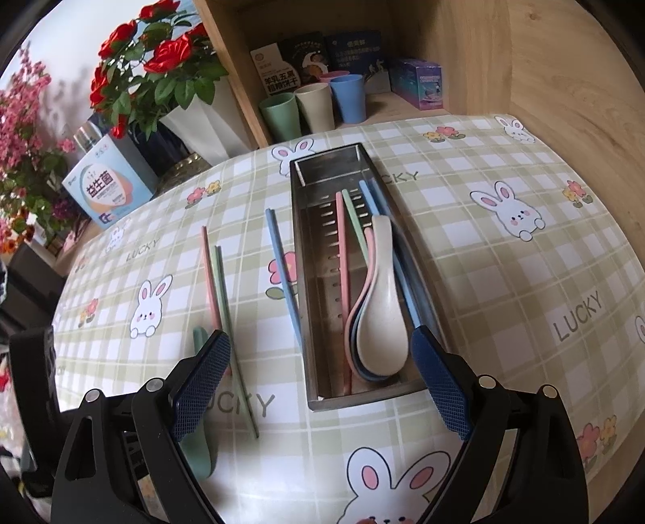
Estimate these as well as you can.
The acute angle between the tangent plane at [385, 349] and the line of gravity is 81 deg.
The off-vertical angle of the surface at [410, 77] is 0 deg.
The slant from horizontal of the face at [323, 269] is 3 deg.
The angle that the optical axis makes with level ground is 51 deg.
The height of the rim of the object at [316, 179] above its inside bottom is 3.9 centimetres.
